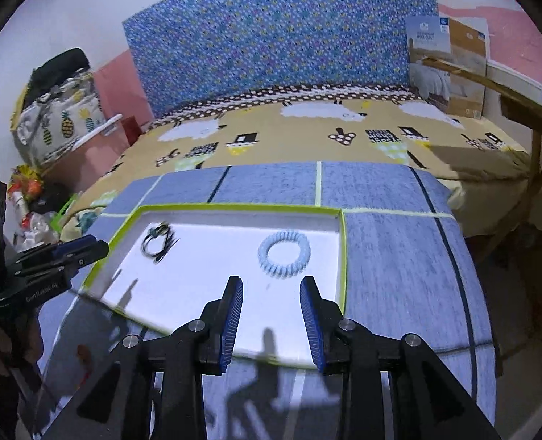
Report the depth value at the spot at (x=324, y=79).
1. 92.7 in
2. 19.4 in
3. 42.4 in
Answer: 3.
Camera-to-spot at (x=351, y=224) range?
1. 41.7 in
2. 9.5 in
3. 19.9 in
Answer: 2.
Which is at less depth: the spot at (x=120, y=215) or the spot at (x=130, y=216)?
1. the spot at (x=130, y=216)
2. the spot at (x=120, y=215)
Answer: 1.
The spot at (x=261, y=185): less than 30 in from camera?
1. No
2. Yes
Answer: 2.
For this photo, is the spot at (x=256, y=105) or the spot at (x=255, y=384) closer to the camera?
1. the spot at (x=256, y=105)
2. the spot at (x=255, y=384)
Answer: 2.
